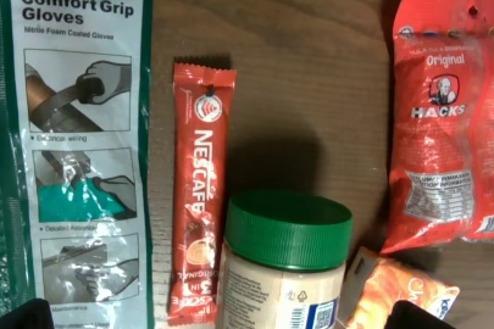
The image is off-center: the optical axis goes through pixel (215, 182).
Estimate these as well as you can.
camera frame (x right, y down, z forward): where is the green-lidded jar relative to the fingertip point, in m?
(0.034, -0.009, 0.088)
Using camera axes x right, y down, z forward, what displacement in m would take the gripper's fingertips to the red packet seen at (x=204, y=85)?
(-0.005, -0.084, 0.115)
